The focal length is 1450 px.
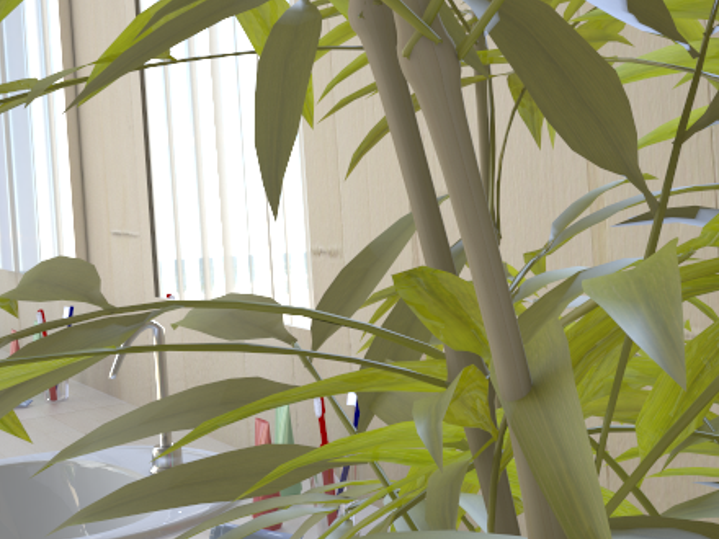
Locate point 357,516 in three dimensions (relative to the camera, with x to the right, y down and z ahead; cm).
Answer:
(0, 30, 182)

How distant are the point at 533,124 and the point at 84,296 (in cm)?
31

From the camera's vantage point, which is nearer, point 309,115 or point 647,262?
point 647,262

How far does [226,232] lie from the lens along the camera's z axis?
7.33 feet

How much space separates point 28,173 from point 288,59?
2.79 meters

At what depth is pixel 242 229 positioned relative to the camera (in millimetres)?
2174

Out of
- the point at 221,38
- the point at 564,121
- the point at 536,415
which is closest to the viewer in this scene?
the point at 536,415

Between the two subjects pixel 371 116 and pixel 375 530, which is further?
pixel 371 116

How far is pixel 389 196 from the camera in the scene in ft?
5.69

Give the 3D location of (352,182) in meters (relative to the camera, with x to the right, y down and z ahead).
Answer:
(-0.01, -0.11, 1.82)

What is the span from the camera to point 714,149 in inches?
47.1

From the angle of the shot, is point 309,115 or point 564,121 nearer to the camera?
point 564,121

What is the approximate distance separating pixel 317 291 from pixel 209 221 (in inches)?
15.8

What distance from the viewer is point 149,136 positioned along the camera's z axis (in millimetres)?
2510

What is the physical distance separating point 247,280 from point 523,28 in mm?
1870

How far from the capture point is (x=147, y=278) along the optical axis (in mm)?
2575

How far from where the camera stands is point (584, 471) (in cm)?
25

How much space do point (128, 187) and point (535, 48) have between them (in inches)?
92.8

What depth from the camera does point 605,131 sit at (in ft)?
0.97

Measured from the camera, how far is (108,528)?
217 cm

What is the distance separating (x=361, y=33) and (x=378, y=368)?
0.09 meters

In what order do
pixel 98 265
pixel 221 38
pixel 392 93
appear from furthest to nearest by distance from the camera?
pixel 98 265 → pixel 221 38 → pixel 392 93

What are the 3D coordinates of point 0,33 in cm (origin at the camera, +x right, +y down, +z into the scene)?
(-78, -52, 325)
